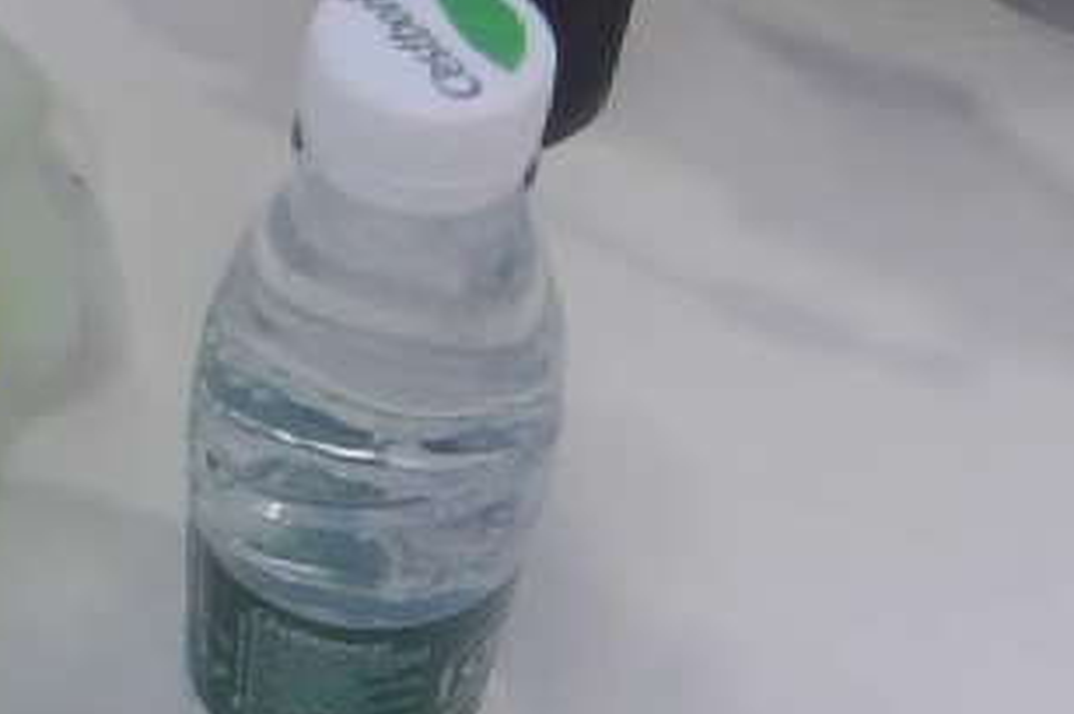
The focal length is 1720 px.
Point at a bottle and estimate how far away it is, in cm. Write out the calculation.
Location: (379, 358)
Opposite edges: (194, 399), (561, 399)
Size in the image = 561 - 194 = 367 px
Physical size: about 5.5 cm
Depth = focal length * physical size / size in the image = 1720 * 5.5 / 367 = 25.8 cm
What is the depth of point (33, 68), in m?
0.39
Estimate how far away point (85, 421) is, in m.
0.40
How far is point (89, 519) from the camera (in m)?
0.38
